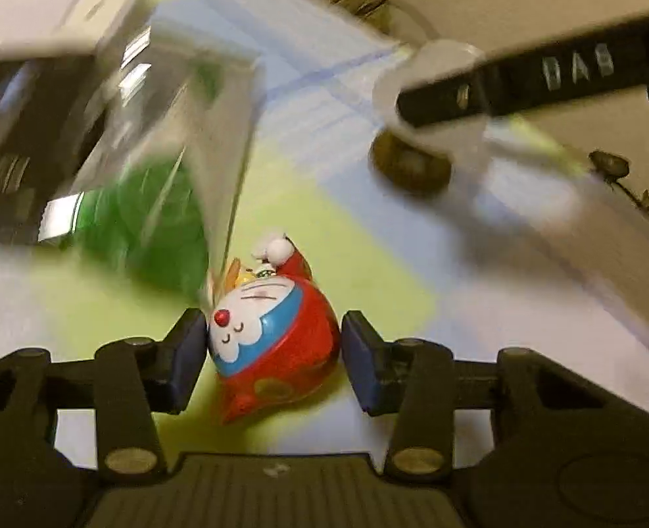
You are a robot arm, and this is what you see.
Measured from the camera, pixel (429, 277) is 22.8 centimetres away.
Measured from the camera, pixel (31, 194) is 17.6 centimetres away.
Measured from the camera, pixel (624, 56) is 9.6 centimetres away.
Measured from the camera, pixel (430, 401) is 8.2 centimetres away.
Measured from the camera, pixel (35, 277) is 19.9 centimetres away.
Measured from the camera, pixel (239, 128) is 24.7 centimetres away.
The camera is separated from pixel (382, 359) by 10.9 centimetres.
